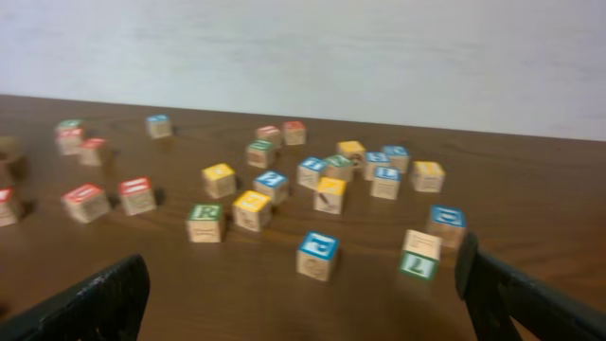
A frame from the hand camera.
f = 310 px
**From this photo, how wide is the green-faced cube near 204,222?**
Somewhere near 1.4 inches.

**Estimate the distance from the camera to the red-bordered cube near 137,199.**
That's 13.9 inches.

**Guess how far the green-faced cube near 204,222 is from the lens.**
I'd estimate 12.3 inches.

